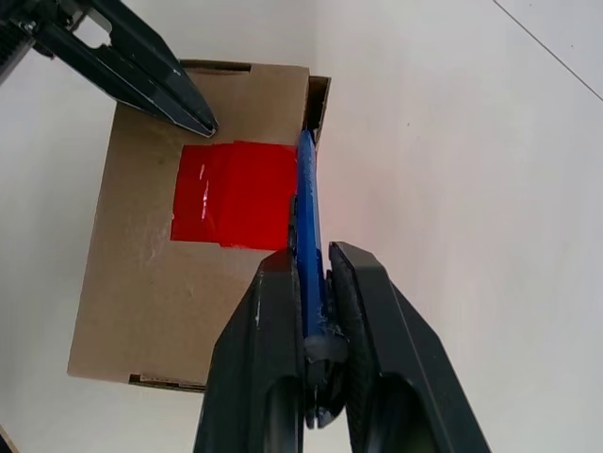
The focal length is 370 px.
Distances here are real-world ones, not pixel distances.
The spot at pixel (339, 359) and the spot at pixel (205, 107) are eleven centimetres apart.
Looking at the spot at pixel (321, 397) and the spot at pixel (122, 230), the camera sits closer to the spot at pixel (321, 397).
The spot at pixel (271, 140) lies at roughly fifteen centimetres from the camera.
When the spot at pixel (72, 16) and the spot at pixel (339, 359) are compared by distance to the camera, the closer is the spot at pixel (339, 359).
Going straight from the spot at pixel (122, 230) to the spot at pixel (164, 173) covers three centimetres.
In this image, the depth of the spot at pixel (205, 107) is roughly fourteen centimetres.
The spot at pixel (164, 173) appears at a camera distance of fourteen centimetres.
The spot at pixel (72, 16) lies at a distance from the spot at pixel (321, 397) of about sixteen centimetres.
